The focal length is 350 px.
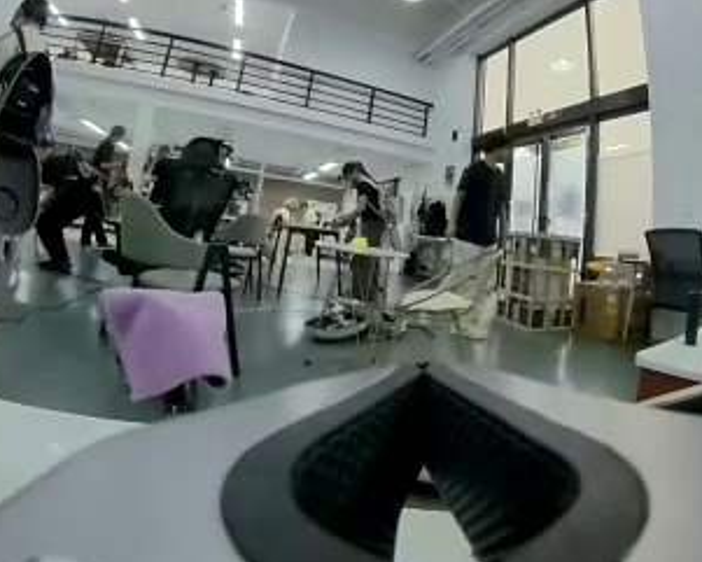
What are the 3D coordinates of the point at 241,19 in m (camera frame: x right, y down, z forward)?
(-2.466, -5.099, 5.876)

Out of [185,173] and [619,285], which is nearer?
[185,173]

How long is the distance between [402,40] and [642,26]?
4572mm

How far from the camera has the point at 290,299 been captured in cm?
355.1

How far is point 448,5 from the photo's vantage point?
517.1 centimetres

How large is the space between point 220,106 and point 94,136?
9.059 feet

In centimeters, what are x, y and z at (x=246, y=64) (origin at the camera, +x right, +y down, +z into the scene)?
(-203.7, -375.8, 553.9)

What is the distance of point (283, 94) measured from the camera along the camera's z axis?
5.87 meters

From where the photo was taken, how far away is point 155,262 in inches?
53.96

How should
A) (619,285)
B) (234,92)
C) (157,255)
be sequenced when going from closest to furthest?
(157,255) < (619,285) < (234,92)

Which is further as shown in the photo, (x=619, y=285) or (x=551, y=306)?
(x=551, y=306)

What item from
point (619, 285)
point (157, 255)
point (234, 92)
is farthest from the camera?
point (234, 92)

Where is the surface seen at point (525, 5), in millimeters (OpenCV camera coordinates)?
(2564, -4110, 3810)

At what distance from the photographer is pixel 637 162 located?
303.2 centimetres

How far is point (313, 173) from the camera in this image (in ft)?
23.61

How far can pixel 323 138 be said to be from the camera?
5.92 metres

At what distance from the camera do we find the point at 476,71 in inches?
217.27

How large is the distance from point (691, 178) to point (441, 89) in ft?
16.97

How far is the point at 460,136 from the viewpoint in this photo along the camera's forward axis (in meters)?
5.73

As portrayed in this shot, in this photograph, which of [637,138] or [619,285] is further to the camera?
[637,138]

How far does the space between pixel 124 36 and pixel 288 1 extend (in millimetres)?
2997

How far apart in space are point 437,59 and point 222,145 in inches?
239.77

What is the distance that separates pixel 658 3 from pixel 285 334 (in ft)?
16.01
